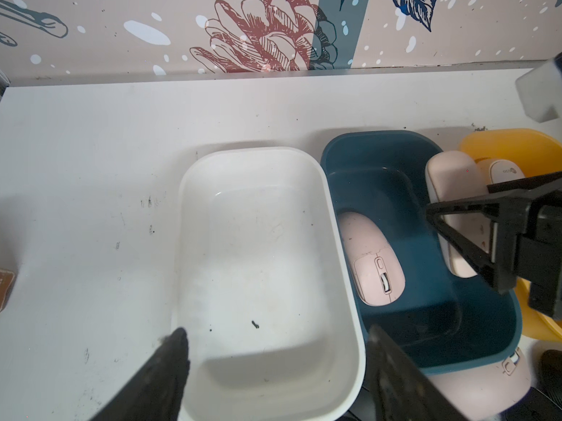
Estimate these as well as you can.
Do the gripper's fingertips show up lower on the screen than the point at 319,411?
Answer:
no
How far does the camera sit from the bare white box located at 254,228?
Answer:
12.3 inches
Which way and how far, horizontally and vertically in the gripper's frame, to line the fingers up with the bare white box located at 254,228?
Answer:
left 1.1 inches, then down 3.3 inches
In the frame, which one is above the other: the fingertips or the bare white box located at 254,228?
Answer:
the bare white box located at 254,228
